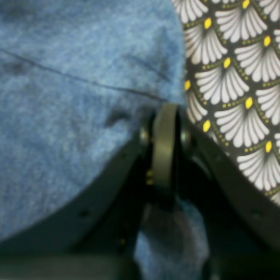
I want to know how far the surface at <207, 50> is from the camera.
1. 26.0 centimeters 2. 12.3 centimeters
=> 2. 12.3 centimeters
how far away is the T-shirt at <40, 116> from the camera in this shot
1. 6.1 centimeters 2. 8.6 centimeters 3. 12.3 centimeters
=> 3. 12.3 centimeters
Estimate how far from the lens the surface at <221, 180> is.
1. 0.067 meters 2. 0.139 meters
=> 1. 0.067 meters
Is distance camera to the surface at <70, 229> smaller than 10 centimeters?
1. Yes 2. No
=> 1. Yes
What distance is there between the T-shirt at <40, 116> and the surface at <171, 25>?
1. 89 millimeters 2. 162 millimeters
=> 1. 89 millimeters
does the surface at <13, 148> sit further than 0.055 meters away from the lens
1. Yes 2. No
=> 1. Yes
